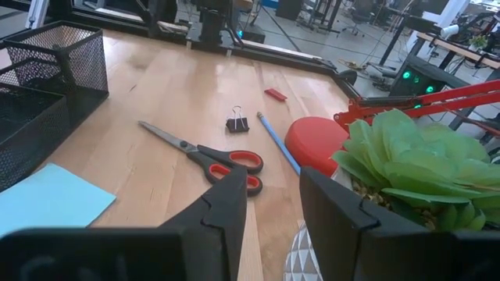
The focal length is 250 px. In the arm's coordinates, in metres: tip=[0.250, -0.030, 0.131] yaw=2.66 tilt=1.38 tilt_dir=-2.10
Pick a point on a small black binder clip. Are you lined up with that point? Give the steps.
Small black binder clip: at (237, 124)
Spot straight below the gripper: below the picture
Error right in the picture ≈ -0.003 m
Error up in the picture ≈ 0.265 m
Picture right, in the arm's axes = (cos(yaw), sin(yaw)) = (cos(2.66), sin(2.66)) = (-0.886, 0.463)
Picture up, in the arm's axes = (-sin(yaw), cos(yaw)) = (-0.463, -0.886)
Move = error right × picture right + error up × picture up = -0.003 × (-0.886, 0.463) + 0.265 × (-0.463, -0.886) = (-0.120, -0.236) m
New position = tip + move = (0.250, -0.030) + (-0.120, -0.236) = (0.130, -0.266) m
Length of the move = √((-0.120)² + (-0.236)²) = 0.265 m
Lined up (within 0.02 m)? 0.265 ≥ 0.02, so no
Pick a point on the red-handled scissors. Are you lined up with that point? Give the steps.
Red-handled scissors: at (214, 160)
Spot straight below the gripper: below the picture
Error right in the picture ≈ -0.026 m
Error up in the picture ≈ 0.168 m
Picture right, in the arm's axes = (cos(yaw), sin(yaw)) = (cos(2.66), sin(2.66)) = (-0.886, 0.463)
Picture up, in the arm's axes = (-sin(yaw), cos(yaw)) = (-0.463, -0.886)
Move = error right × picture right + error up × picture up = -0.026 × (-0.886, 0.463) + 0.168 × (-0.463, -0.886) = (-0.055, -0.161) m
New position = tip + move = (0.250, -0.030) + (-0.055, -0.161) = (0.195, -0.191) m
Length of the move = √((-0.055)² + (-0.161)²) = 0.170 m
Lined up (within 0.02 m)? 0.170 ≥ 0.02, so no
